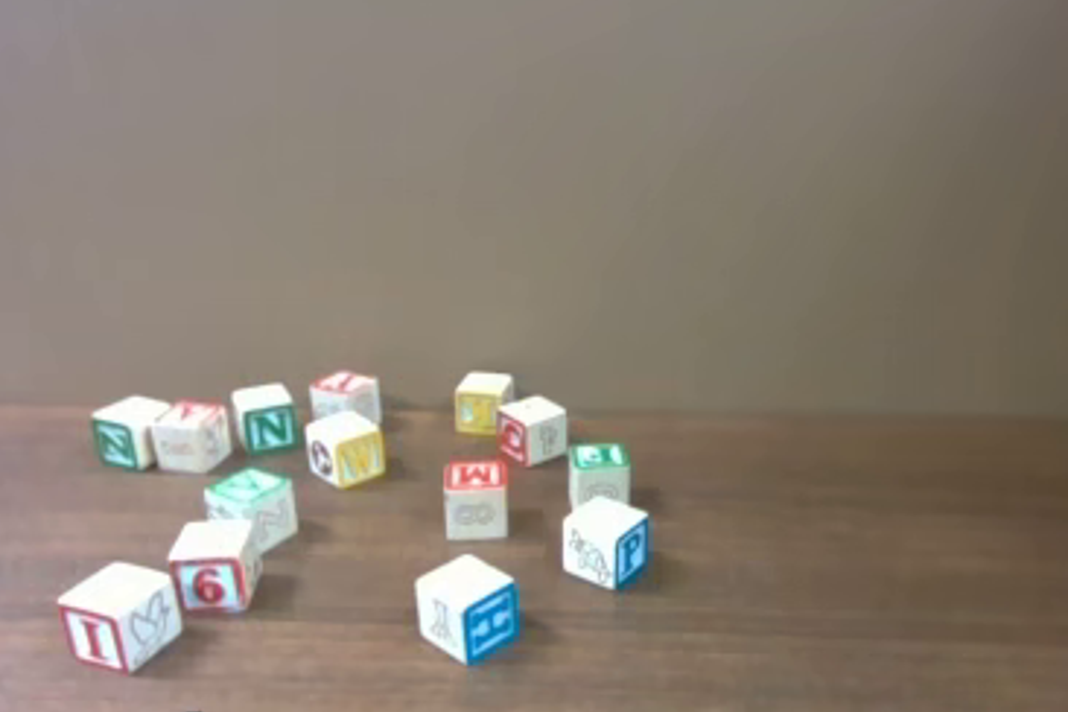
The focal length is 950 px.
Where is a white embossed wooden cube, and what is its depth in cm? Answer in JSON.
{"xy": [211, 552], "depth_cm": 41.5}
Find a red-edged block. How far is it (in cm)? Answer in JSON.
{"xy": [465, 474], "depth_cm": 48.4}
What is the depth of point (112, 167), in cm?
55.9
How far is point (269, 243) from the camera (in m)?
0.583
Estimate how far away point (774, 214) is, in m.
0.597
